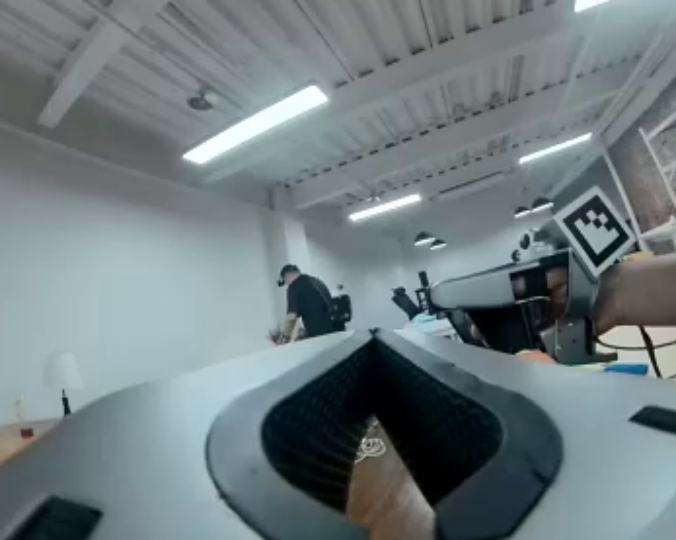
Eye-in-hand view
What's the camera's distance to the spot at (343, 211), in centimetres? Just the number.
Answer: 529.7
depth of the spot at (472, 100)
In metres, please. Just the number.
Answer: 2.551
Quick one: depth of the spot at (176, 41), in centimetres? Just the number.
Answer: 136.7
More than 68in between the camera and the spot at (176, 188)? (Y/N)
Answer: Y
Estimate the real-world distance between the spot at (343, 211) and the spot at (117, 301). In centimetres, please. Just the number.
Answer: 389.8
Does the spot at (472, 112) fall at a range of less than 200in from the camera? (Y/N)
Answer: Y
